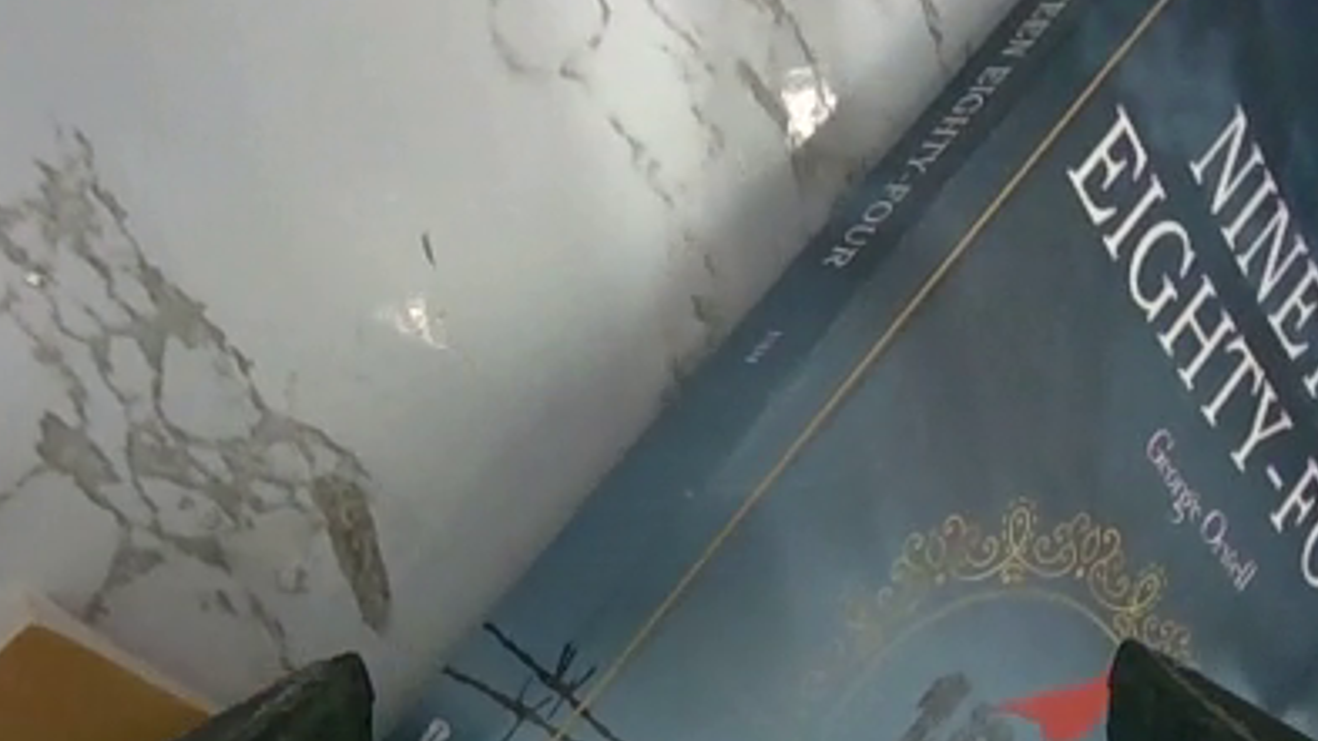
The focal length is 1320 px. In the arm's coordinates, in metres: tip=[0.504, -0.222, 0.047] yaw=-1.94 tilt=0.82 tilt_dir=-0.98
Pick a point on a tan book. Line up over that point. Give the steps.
Tan book: at (41, 709)
Where the gripper would land: (705, 661)
Gap right in the picture ≈ -0.069 m
Gap up in the picture ≈ 0.007 m, ignoring height (the point only appears below the landing spot because of the viewpoint)
Picture right, in the arm's axes = (cos(yaw), sin(yaw)) = (cos(-1.94), sin(-1.94)) = (-0.361, -0.933)
Picture up, in the arm's axes = (-sin(yaw), cos(yaw)) = (0.933, -0.361)
Move = gap right * picture right + gap up * picture up = -0.069 * (-0.361, -0.933) + 0.007 * (0.933, -0.361) = (0.031, 0.062) m
New position = tip + move = (0.504, -0.222) + (0.031, 0.062) = (0.535, -0.160) m
Distance to move = sqrt(0.031^2 + 0.062^2) = 0.069 m
Lined up before the move (within 0.02 m)? 0.069 >= 0.02, so no
